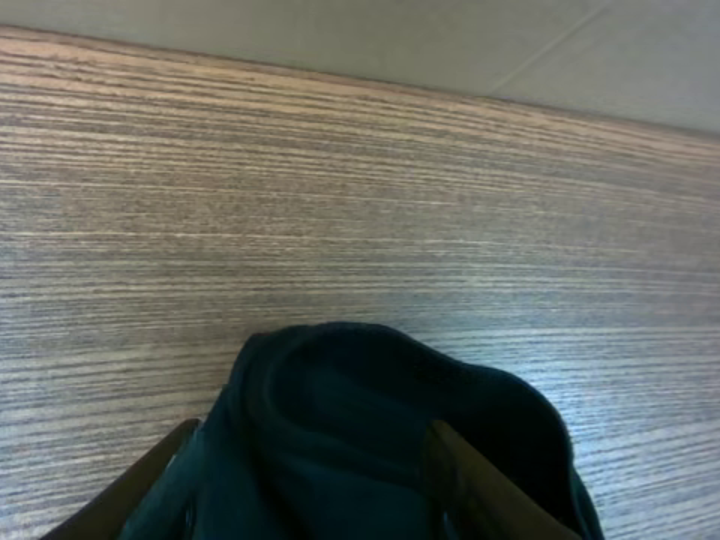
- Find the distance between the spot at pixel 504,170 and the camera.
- Around 0.203 m.
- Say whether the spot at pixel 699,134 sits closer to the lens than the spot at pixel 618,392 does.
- No.
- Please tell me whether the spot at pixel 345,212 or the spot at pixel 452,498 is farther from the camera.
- The spot at pixel 345,212.
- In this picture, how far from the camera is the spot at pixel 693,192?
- Around 0.252 m.
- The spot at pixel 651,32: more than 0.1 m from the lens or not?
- Yes.
